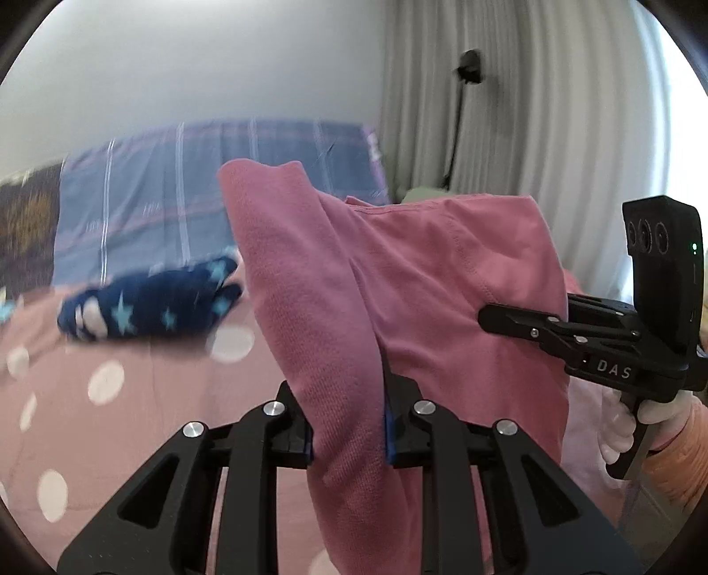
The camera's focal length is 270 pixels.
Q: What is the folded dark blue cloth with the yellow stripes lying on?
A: The folded dark blue cloth has stars rather than yellow stripes, and it lies on a pink polka-dot surface.
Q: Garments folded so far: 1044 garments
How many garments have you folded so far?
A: I have folded 1044 garments so far.
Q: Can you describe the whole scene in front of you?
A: A pink piece of fabric is held up by black gripper jaws in front of a pink surface with white polka dots. A folded dark blue cloth with lighter stars lies on that surface, and a blue plaid fabric is behind it. On the right, a white-gloved hand holds another black gripper marked DAS, with pale curtains in the background.
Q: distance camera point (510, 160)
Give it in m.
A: 0.968 metres.
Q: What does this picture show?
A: It shows a pink fabric item being held up by black grippers above a polka-dot covered surface.
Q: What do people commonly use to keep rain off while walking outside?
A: An umbrella
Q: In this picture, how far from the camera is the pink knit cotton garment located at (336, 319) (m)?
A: 0.095 metres.
